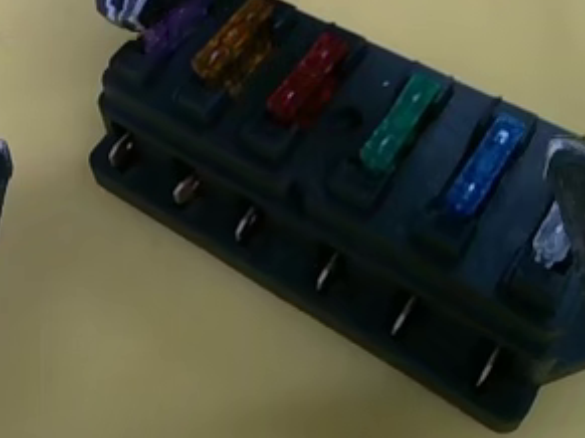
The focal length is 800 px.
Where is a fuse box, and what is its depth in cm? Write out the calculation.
Location: (376, 189)
Opposite edges: (296, 304), (439, 74)
Size in pixels = sqrt((439 - 296)**2 + (304 - 74)**2) = 271 px
Actual size ~ 4.9 cm
Distance = focal length * actual size / size in pixels = 800 * 4.9 / 271 = 14.5 cm
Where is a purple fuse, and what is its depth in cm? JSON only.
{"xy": [181, 23], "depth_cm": 15.6}
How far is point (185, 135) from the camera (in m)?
0.15
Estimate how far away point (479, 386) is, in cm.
13.0
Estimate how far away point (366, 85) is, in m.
0.15
